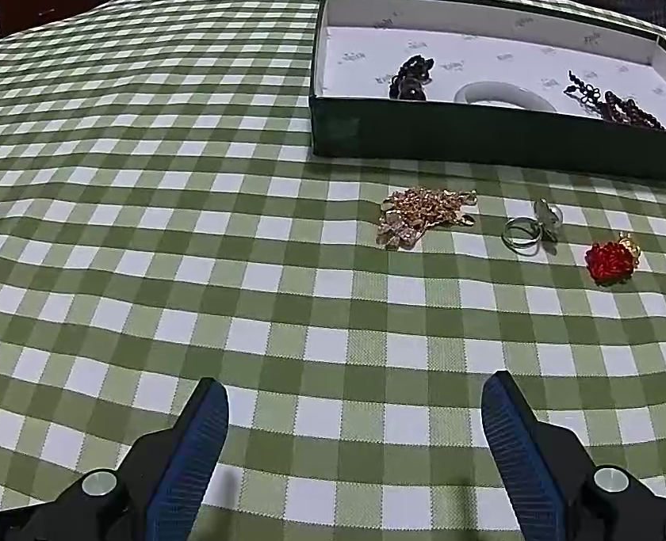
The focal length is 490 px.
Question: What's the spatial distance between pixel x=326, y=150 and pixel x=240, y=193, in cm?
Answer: 5.0 cm

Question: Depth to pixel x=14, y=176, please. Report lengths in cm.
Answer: 24.3 cm

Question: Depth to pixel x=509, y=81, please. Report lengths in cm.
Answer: 31.8 cm

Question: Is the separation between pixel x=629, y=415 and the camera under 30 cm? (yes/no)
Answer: yes

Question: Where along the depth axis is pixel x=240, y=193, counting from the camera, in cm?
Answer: 22.9 cm

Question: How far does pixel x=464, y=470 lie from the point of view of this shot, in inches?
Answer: 5.5 in

